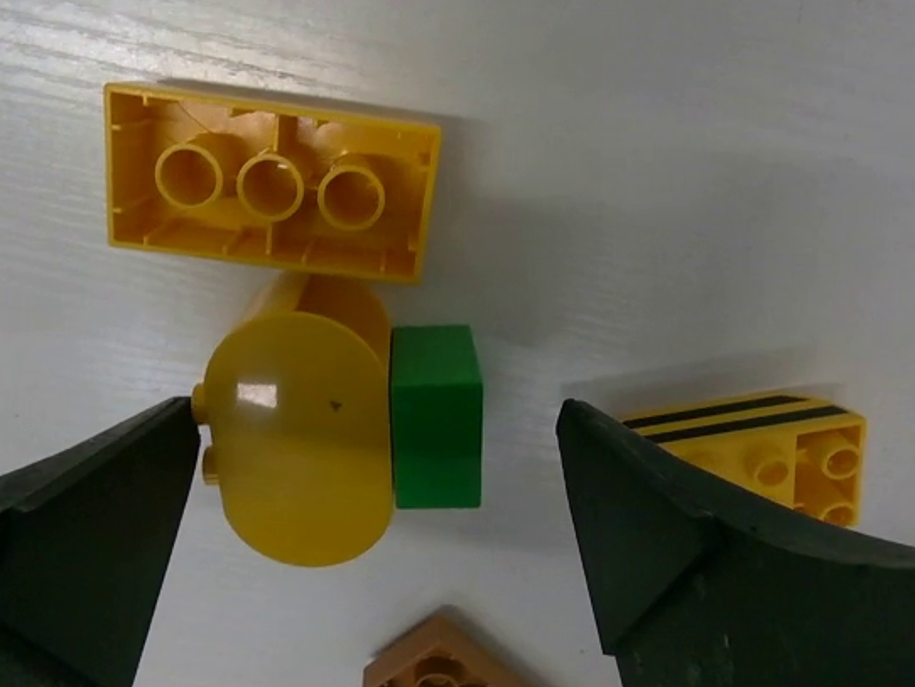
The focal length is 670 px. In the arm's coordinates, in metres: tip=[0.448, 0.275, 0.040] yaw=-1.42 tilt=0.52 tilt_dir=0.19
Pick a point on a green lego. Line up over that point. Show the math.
Green lego: pixel (438, 389)
Spot straight below the gripper: (375, 414)
Error right in the image ≈ 0.013 m
Error up in the image ≈ 0.012 m
Image right, in the arm's axes = (cos(yaw), sin(yaw)) = (cos(-1.42), sin(-1.42)) = (0.150, -0.989)
Image up, in the arm's axes = (-sin(yaw), cos(yaw)) = (0.989, 0.150)
Move = error right × image right + error up × image up = 0.013 × (0.150, -0.989) + 0.012 × (0.989, 0.150) = (0.014, -0.011) m
New position = tip + move = (0.448, 0.275) + (0.014, -0.011) = (0.462, 0.264) m
Length of the move = √(0.014² + (-0.011)²) = 0.018 m
Lined up before moving (within 0.02 m)? 0.018 < 0.02, so yes
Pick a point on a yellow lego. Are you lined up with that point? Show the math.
Yellow lego: pixel (303, 189)
Spot straight below the gripper: (375, 414)
Error right in the image ≈ -0.014 m
Error up in the image ≈ 0.050 m
Image right, in the arm's axes = (cos(yaw), sin(yaw)) = (cos(-1.42), sin(-1.42)) = (0.150, -0.989)
Image up, in the arm's axes = (-sin(yaw), cos(yaw)) = (0.989, 0.150)
Move = error right × image right + error up × image up = -0.014 × (0.150, -0.989) + 0.050 × (0.989, 0.150) = (0.047, 0.021) m
New position = tip + move = (0.448, 0.275) + (0.047, 0.021) = (0.495, 0.296) m
Length of the move = √(0.047² + 0.021²) = 0.051 m
Lined up (within 0.02 m)? 0.051 ≥ 0.02, so no
